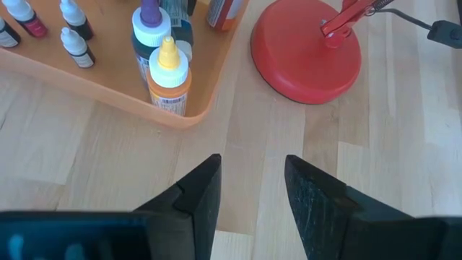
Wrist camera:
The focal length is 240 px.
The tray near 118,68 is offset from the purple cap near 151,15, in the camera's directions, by 2.6 inches to the left, 0.5 inches down and 3.6 inches forward.
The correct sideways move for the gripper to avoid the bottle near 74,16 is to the right.
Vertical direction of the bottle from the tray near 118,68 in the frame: up
